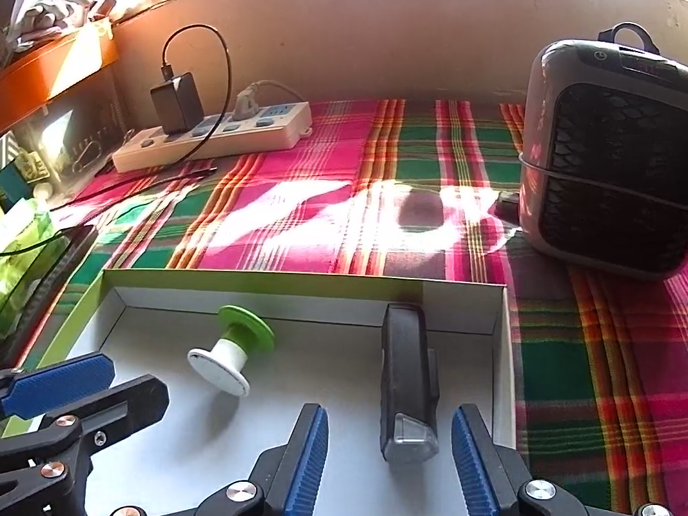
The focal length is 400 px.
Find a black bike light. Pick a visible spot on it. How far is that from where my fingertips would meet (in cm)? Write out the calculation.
Where the fingertips would meet: at (389, 424), depth ≈ 12.9 cm
Black bike light: at (407, 380), depth ≈ 15.2 cm
Ahead = object depth - fingertip depth = 15.2 - 12.9 = 2.3 cm
Right of the fingertips ≈ 0.7 cm
Down from the fingertips ≈ -1.1 cm
Straight-line distance = sqrt(ahead^2 + right^2 + down^2) = sqrt(2.3^2 + 0.7^2 + (-1.1)^2) = 2.6 cm
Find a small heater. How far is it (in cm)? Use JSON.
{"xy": [625, 154], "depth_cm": 15.7}
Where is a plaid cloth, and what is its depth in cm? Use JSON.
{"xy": [679, 399], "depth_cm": 16.0}
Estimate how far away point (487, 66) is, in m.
0.40
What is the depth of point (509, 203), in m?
0.26
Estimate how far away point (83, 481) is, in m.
0.08
